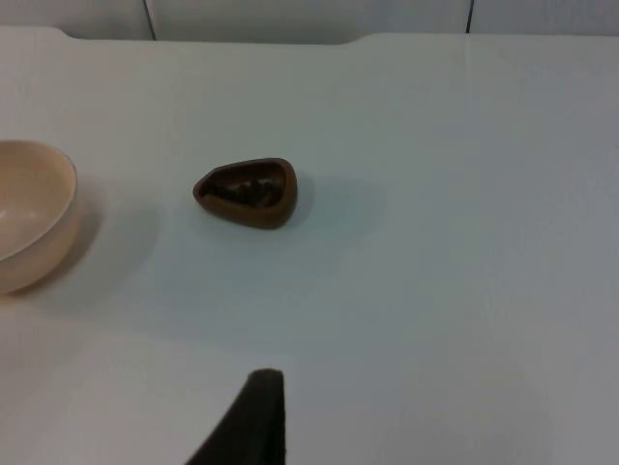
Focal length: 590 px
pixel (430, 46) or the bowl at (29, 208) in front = bowl at (29, 208)
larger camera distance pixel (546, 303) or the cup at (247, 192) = cup at (247, 192)
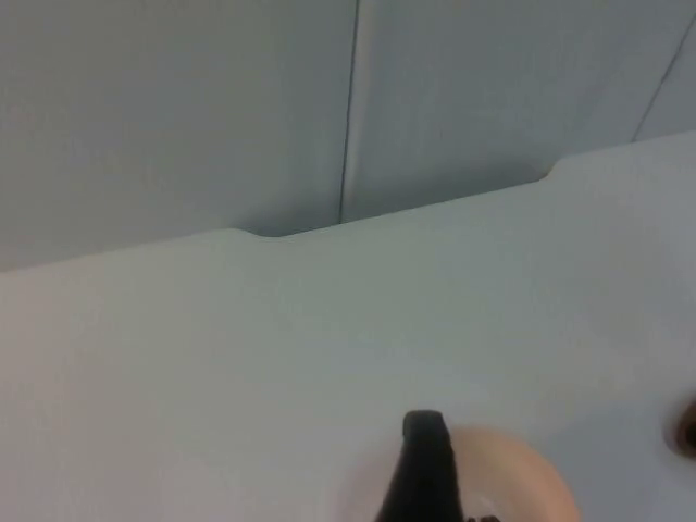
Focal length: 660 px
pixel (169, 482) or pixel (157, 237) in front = pixel (169, 482)
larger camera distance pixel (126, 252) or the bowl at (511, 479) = pixel (126, 252)
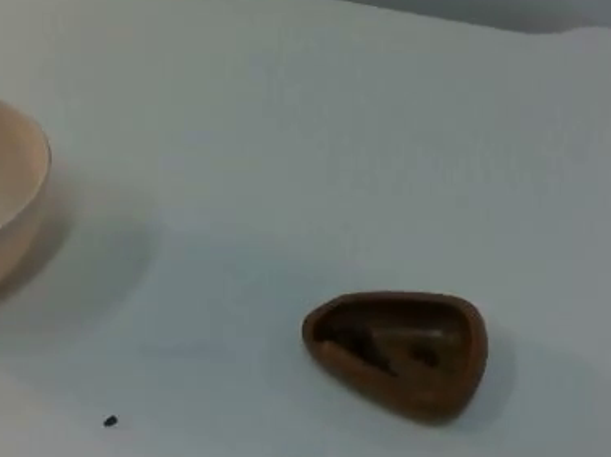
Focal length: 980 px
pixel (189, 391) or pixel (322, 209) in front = pixel (189, 391)
